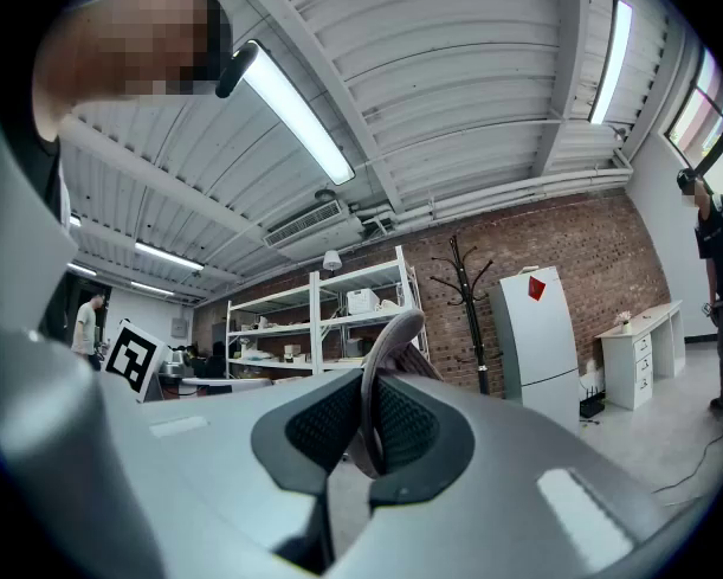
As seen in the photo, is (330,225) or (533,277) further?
(330,225)

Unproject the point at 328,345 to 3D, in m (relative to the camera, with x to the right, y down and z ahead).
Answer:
(-0.448, 0.750, 2.349)

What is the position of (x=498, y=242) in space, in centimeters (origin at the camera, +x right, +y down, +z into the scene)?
(156.9, -53.5, 169.0)

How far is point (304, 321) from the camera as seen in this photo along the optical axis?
2623 millimetres

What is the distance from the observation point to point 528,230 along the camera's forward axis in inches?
60.52

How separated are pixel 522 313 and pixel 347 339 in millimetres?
1846

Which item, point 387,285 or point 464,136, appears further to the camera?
point 387,285

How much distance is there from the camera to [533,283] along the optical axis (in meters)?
1.023

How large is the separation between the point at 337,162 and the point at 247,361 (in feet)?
8.397

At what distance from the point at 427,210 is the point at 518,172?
139.5cm

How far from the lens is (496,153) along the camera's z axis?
132.7 centimetres

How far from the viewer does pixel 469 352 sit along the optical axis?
5.330ft

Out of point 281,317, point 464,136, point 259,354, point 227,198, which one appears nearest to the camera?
point 464,136

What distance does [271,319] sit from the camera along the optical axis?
2989 mm

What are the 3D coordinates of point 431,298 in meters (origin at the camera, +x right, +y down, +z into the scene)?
(0.786, 0.110, 1.929)

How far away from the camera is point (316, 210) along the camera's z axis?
6.233ft

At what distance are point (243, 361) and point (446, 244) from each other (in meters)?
3.098

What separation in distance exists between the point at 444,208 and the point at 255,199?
222.3 centimetres

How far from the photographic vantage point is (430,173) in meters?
1.689

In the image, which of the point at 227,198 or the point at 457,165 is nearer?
the point at 457,165

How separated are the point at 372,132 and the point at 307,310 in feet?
7.820

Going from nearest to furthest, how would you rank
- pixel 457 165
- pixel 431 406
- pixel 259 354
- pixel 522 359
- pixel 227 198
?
pixel 431 406
pixel 522 359
pixel 457 165
pixel 227 198
pixel 259 354

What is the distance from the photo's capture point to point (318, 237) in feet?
7.304
